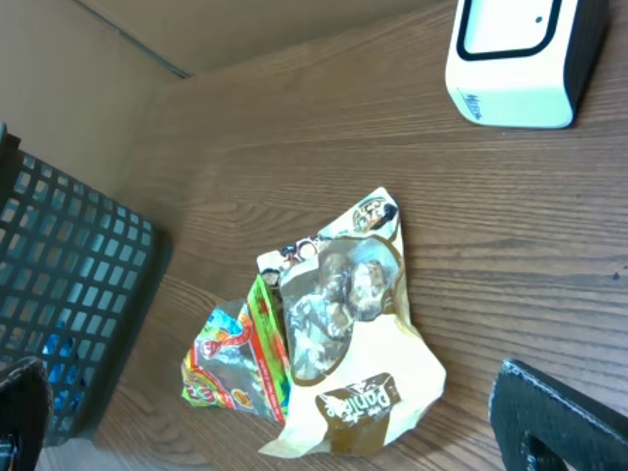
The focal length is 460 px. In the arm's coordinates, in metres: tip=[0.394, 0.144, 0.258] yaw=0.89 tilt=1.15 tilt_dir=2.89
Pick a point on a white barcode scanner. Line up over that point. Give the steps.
White barcode scanner: pixel (531, 19)
Going straight down, the gripper lands at: (589, 457)
Error right in the image ≈ 0.065 m (measured in the arm's xy plane; from this camera angle, the point appears left of the landing spot)
Error up in the image ≈ 0.264 m
Image right, in the arm's axes = (cos(yaw), sin(yaw)) = (cos(0.89), sin(0.89)) = (0.629, 0.777)
Image up, in the arm's axes = (-sin(yaw), cos(yaw)) = (-0.777, 0.629)
Move = error right * image right + error up * image up = 0.065 * (0.629, 0.777) + 0.264 * (-0.777, 0.629) = (-0.164, 0.217) m
Target = tip + move = (0.394, 0.144) + (-0.164, 0.217) = (0.230, 0.361) m
Length of the move = sqrt((-0.164)^2 + 0.217^2) = 0.272 m
Lined up to begin with (within 0.02 m)? 0.272 >= 0.02, so no
